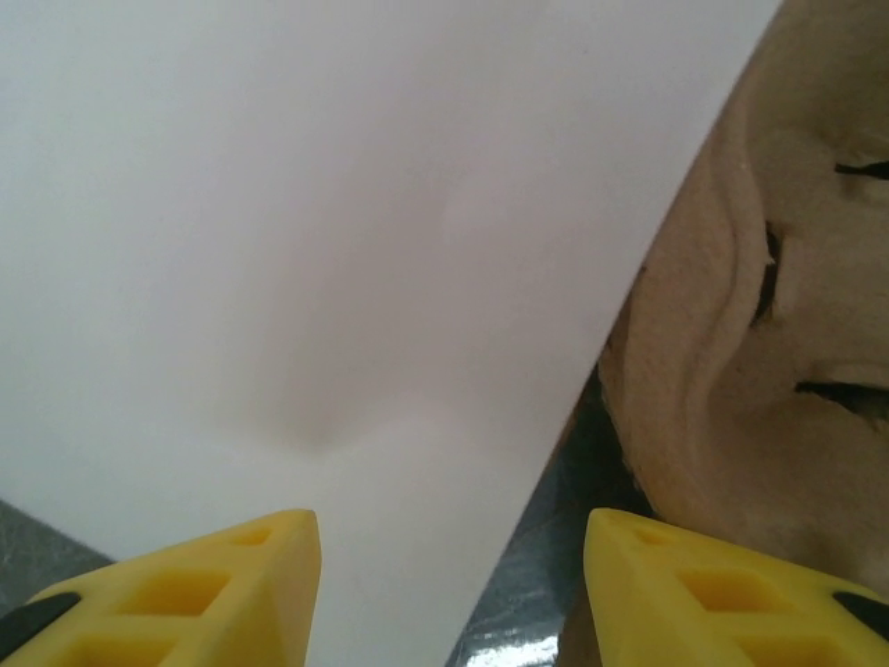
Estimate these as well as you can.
1. Left or right: where is the white flat box near (320, 278) relative to the jaws?
left
2. Advance the TCP 2.5 cm along its approach direction: would it remain short of the white flat box near (320, 278)? True or false?
True.
3. I want to point straight at the white flat box near (320, 278). In my camera view, up or down?
up
